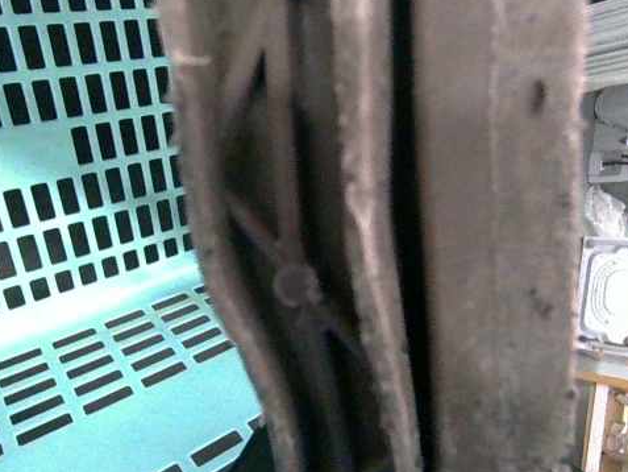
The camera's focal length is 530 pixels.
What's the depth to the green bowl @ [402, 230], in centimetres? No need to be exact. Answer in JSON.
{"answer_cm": null}

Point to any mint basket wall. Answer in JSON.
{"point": [40, 172]}

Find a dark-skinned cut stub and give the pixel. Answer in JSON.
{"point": null}

